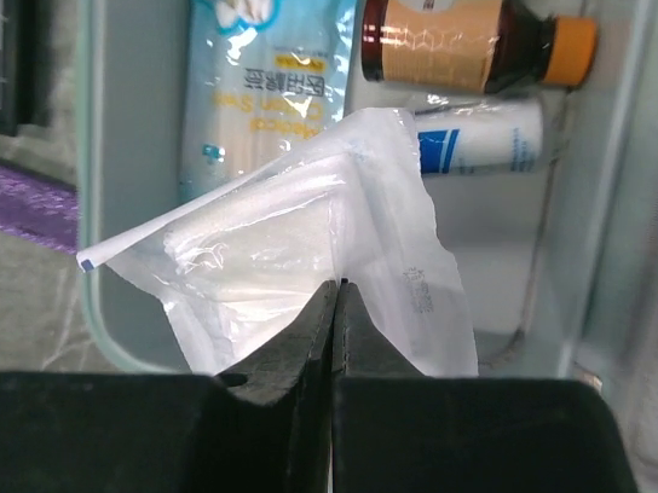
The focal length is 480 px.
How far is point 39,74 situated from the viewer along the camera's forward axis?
314 millimetres

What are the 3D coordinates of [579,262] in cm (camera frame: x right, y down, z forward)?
(9.7, 0.6, 17.9)

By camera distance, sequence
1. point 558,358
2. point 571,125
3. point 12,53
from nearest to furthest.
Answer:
point 558,358 < point 571,125 < point 12,53

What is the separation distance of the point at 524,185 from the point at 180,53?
198 millimetres

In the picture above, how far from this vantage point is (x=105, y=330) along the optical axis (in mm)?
238

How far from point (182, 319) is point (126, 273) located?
0.080 ft

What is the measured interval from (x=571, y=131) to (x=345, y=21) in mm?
126

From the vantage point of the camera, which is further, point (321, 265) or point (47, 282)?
point (47, 282)

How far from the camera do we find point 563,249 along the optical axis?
0.695 feet

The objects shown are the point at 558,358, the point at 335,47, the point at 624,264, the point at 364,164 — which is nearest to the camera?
the point at 364,164

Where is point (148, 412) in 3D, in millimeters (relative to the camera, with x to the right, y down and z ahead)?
(-12, 11, 33)

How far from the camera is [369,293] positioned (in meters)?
0.16

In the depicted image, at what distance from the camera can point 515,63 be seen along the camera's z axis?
0.20 metres

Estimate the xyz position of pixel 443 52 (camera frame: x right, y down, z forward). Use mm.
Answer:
(50, -85, 203)

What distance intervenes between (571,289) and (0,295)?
0.38 meters

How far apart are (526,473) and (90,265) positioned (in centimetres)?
15.8

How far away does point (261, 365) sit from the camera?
8.4cm

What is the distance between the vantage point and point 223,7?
248mm

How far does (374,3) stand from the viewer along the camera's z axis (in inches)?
8.15

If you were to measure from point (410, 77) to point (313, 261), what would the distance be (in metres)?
0.11

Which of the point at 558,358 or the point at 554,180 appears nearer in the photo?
the point at 558,358

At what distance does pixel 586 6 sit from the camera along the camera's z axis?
21.8 centimetres
